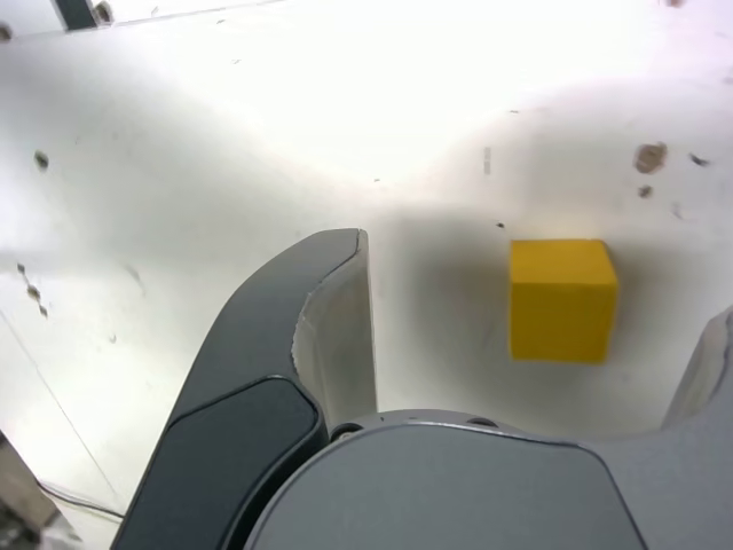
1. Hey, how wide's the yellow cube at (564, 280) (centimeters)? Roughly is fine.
Approximately 4 cm.
